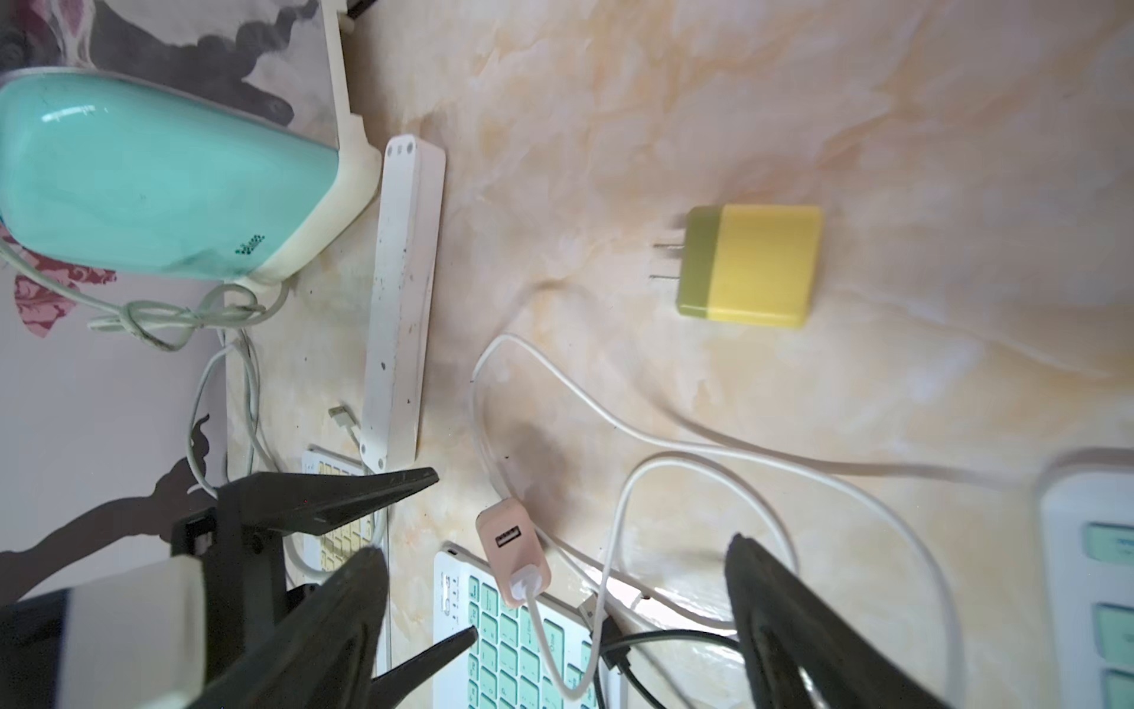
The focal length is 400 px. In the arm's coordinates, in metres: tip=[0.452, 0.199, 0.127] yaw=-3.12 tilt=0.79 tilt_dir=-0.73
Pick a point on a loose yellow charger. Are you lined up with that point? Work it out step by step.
Loose yellow charger: at (751, 264)
Where the gripper would land if lowered vertically: (697, 469)
Offset right in the picture ≈ 0.029 m
Offset up in the picture ≈ 0.080 m
Picture right, in the arm's axes = (cos(yaw), sin(yaw)) = (cos(-3.12), sin(-3.12)) = (-1.000, -0.022)
Picture up, in the arm's axes = (-sin(yaw), cos(yaw)) = (0.022, -1.000)
Move = offset right × picture right + offset up × picture up = 0.029 × (-1.000, -0.022) + 0.080 × (0.022, -1.000) = (-0.027, -0.081) m
New position = tip + move = (0.452, 0.199) + (-0.027, -0.081) = (0.425, 0.118) m
Distance to move = √((-0.027)² + (-0.081)²) = 0.085 m
Lined up (within 0.02 m)? 0.085 ≥ 0.02, so no
